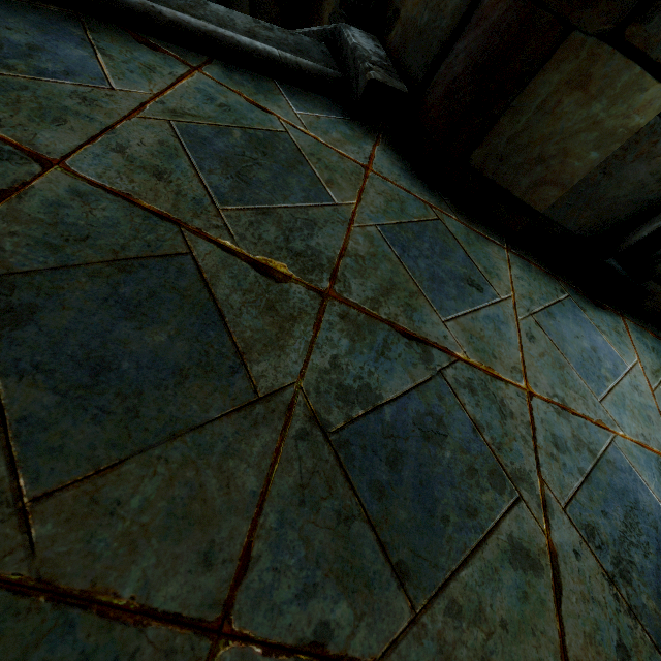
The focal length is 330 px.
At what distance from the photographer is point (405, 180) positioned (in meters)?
1.86

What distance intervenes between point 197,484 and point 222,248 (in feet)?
2.40

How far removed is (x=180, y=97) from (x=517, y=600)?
7.14 ft

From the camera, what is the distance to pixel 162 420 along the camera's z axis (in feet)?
2.62

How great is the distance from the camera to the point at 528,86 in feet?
4.88

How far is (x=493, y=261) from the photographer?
1.81 meters

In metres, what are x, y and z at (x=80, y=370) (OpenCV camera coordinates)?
(-0.59, 0.09, 0.78)

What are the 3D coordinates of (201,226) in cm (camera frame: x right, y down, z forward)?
(-44, -35, 113)

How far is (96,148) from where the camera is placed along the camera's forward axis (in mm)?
1113

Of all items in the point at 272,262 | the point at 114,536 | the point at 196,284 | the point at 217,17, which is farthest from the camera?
the point at 217,17

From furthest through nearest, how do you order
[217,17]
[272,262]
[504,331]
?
[217,17] > [504,331] > [272,262]

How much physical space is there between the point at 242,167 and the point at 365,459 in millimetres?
1210

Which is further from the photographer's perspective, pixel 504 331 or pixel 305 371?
pixel 504 331

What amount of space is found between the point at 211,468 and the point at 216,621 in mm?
289

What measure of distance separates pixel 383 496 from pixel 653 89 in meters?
1.92

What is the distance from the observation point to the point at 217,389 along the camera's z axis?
0.89 meters

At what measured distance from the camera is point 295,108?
1.76m

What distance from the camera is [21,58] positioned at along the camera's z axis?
3.85ft

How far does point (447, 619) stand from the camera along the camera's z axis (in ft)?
2.74

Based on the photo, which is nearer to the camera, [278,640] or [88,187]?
[278,640]

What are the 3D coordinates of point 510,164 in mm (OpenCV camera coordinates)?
(942, -866, 1727)

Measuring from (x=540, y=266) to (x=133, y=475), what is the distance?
2.25 metres

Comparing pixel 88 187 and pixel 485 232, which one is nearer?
pixel 88 187
